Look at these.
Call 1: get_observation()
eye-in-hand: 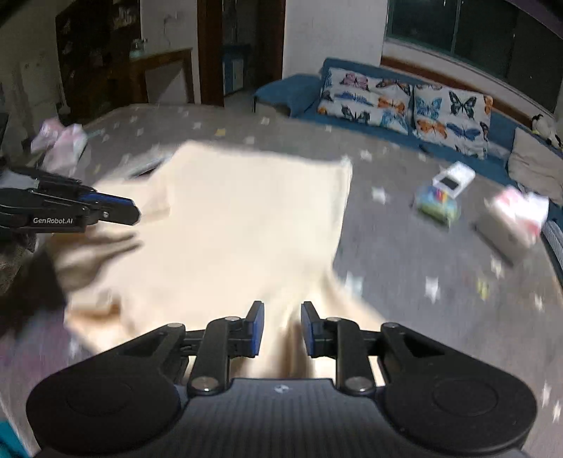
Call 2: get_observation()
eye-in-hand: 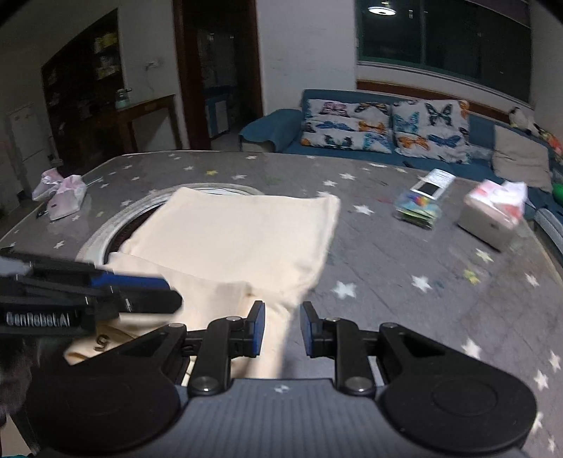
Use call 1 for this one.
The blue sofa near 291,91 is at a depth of 127.1 cm.
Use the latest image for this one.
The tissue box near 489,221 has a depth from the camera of 28.4 cm.
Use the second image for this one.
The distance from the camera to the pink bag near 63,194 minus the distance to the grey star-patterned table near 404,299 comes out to 17.6 cm.
